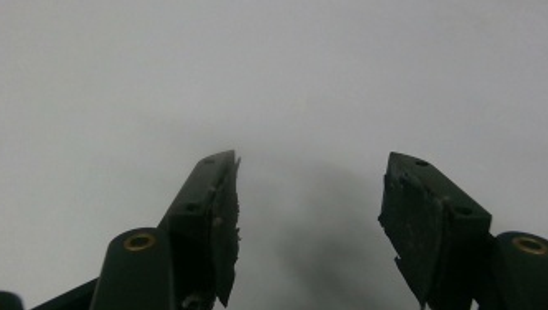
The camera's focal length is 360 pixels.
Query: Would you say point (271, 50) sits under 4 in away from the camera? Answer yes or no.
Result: No.
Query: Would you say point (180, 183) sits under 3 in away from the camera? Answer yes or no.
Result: No.
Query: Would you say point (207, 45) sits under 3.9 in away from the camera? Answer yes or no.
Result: No.
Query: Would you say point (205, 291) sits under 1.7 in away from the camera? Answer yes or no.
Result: No.
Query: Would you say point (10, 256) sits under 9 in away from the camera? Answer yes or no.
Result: Yes.
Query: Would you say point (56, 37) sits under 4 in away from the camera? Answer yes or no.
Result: No.
